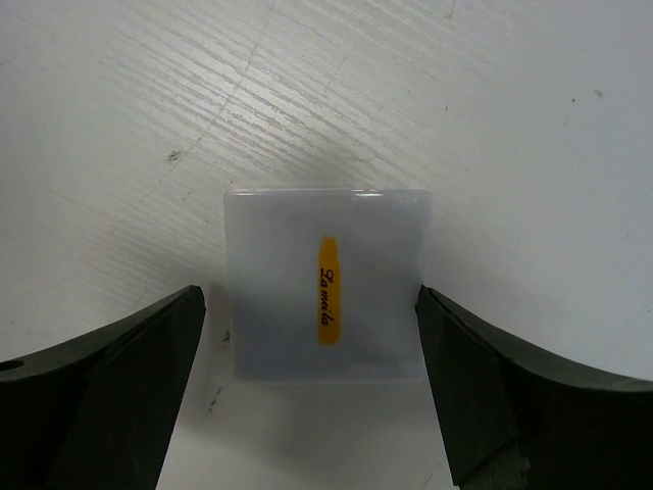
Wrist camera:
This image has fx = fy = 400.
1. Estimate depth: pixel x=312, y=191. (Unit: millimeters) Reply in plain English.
Pixel x=312, y=191 is at a depth of 153 millimeters.
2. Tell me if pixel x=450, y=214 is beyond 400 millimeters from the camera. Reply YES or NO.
NO
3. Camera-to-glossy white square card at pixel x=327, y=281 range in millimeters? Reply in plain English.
The glossy white square card at pixel x=327, y=281 has a depth from the camera of 160 millimeters.
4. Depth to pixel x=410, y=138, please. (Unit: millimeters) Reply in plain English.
The distance between the camera and pixel x=410, y=138 comes out to 151 millimeters.
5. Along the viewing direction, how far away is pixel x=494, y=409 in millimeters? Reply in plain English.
Along the camera's viewing axis, pixel x=494, y=409 is 83 millimeters out.
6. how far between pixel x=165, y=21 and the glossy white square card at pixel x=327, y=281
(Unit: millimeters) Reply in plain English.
The segment joining pixel x=165, y=21 and the glossy white square card at pixel x=327, y=281 has a length of 111 millimeters.
